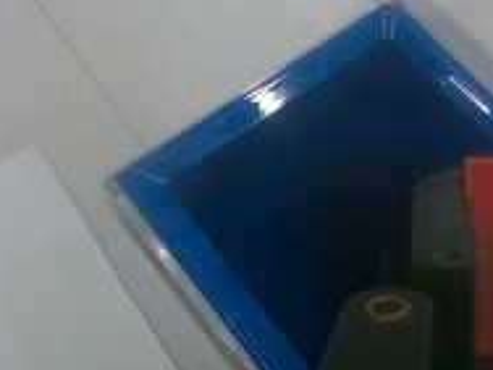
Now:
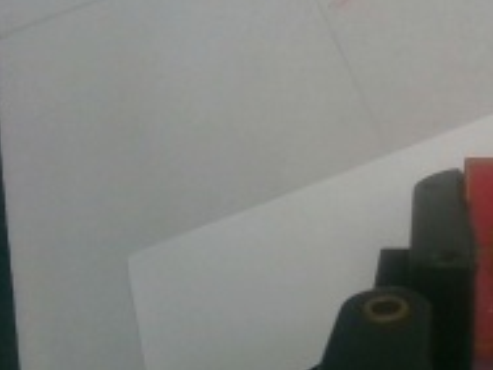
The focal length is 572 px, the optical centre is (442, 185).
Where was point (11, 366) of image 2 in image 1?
out of view
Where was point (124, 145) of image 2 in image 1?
out of view
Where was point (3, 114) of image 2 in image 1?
out of view
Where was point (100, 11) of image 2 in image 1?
out of view
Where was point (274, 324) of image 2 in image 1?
out of view
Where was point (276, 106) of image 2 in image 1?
out of view
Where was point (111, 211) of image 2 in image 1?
out of view
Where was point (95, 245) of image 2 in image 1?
out of view
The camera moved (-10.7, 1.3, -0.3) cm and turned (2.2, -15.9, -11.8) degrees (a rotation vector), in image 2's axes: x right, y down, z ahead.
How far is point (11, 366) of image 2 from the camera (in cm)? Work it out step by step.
Same point in image 1: out of view, so can't triangulate
Estimated depth ≈ 14.6 cm
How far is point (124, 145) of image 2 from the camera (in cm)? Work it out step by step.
Same point in image 1: out of view, so can't triangulate
Estimated depth ≈ 17.1 cm
